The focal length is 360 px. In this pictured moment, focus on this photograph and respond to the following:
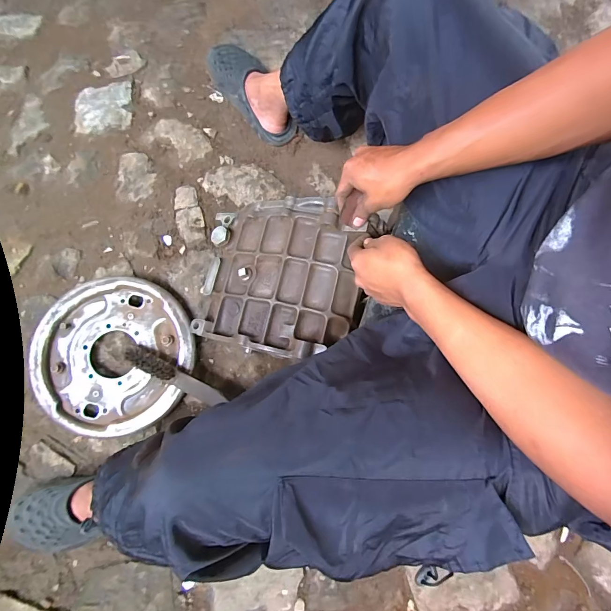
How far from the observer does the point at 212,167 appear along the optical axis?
0.816 m

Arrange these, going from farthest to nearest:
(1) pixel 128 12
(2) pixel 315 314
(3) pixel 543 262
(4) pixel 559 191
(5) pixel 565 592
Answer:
1. (1) pixel 128 12
2. (5) pixel 565 592
3. (2) pixel 315 314
4. (4) pixel 559 191
5. (3) pixel 543 262

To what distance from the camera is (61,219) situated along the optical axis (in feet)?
2.593

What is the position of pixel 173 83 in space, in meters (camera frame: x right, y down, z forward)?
(-0.314, -0.529, 0.849)

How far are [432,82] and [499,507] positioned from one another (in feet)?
1.439

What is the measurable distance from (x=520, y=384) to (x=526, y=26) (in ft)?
1.462

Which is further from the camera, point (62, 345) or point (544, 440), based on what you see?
point (62, 345)

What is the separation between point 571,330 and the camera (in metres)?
0.276

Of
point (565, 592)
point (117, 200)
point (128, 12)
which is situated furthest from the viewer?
point (128, 12)

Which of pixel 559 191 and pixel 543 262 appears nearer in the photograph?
pixel 543 262

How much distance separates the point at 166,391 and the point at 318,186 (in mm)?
541

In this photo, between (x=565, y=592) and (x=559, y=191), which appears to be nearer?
(x=559, y=191)

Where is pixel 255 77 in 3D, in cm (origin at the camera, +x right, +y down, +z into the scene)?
(-10.5, -47.4, 74.0)

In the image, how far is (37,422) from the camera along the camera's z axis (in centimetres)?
67.8

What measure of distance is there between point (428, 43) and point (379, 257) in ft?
0.796

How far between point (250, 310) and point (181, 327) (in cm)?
20.7

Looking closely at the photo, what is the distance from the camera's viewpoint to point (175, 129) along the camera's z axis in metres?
0.824

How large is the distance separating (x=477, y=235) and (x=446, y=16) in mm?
245

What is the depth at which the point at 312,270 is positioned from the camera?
0.547m

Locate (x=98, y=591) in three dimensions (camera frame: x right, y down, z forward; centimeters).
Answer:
(-35.0, 48.3, 60.3)

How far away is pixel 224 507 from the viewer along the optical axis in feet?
0.847

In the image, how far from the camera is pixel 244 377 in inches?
27.91

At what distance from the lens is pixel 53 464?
64.8 centimetres
